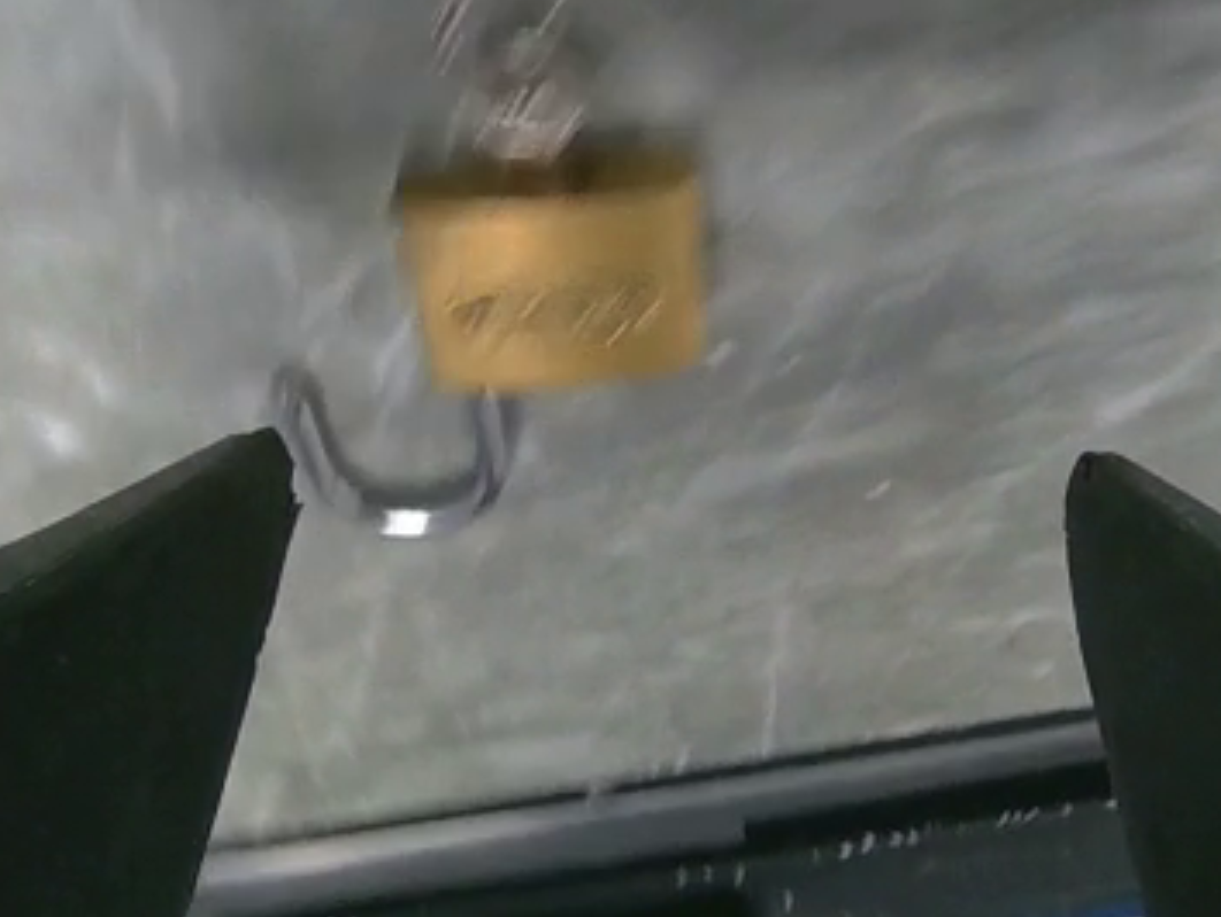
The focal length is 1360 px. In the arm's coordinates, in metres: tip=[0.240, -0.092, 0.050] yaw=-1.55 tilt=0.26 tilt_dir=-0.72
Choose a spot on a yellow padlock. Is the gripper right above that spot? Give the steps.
Yellow padlock: at (553, 270)
Spot straight below the gripper: (643, 292)
Error right in the picture ≈ -0.012 m
Error up in the picture ≈ 0.004 m
Picture right, in the arm's axes = (cos(yaw), sin(yaw)) = (cos(-1.55), sin(-1.55)) = (0.021, -1.000)
Picture up, in the arm's axes = (-sin(yaw), cos(yaw)) = (1.000, 0.021)
Move = error right × picture right + error up × picture up = -0.012 × (0.021, -1.000) + 0.004 × (1.000, 0.021) = (0.004, 0.012) m
Target = tip + move = (0.240, -0.092) + (0.004, 0.012) = (0.244, -0.080) m
Distance to move = √(0.004² + 0.012²) = 0.013 m
Lined up (within 0.02 m)? 0.013 < 0.02, so yes
